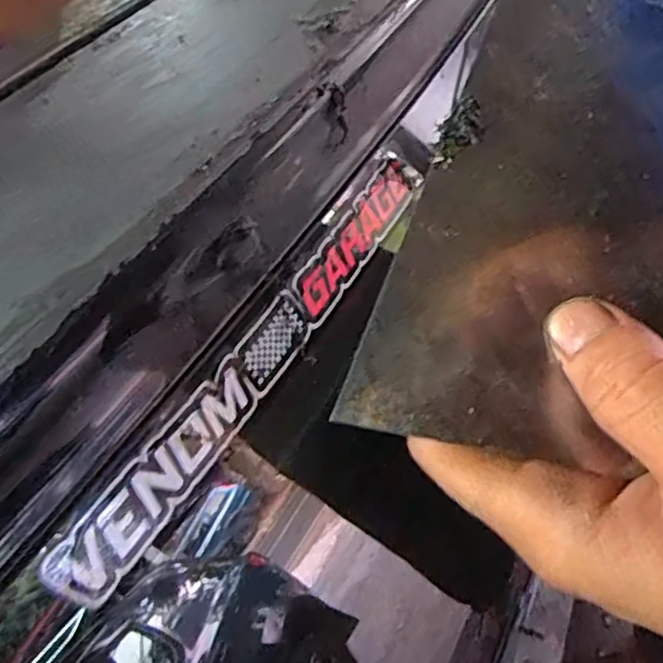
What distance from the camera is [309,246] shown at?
33.8 cm

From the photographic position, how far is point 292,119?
0.306m

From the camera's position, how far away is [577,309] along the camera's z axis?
155 mm

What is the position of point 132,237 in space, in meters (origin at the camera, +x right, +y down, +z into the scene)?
(-0.078, -0.037, 0.251)

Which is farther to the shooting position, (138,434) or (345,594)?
(345,594)

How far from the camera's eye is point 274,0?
14.20 inches

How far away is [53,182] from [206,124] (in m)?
0.072

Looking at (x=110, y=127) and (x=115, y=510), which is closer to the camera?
(x=115, y=510)

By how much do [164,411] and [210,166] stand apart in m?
0.108

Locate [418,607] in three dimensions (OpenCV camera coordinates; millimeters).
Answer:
(95, 300, 694)

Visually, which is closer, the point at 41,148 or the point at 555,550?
the point at 555,550

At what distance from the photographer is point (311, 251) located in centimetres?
33.9

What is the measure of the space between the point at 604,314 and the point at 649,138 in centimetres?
185.9

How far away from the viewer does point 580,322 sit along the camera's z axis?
15.2 cm

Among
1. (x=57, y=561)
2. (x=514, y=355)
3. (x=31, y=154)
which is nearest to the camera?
(x=514, y=355)

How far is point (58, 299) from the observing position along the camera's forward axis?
9.04 inches

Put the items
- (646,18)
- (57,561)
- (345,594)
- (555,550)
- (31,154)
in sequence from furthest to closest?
(646,18) → (345,594) → (31,154) → (57,561) → (555,550)

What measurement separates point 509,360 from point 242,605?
0.650 m

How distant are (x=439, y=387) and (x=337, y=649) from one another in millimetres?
607

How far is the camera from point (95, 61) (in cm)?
31.9

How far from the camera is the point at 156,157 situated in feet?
0.916

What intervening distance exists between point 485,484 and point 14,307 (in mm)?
173

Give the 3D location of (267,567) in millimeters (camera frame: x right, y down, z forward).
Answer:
(-75, 278, 750)
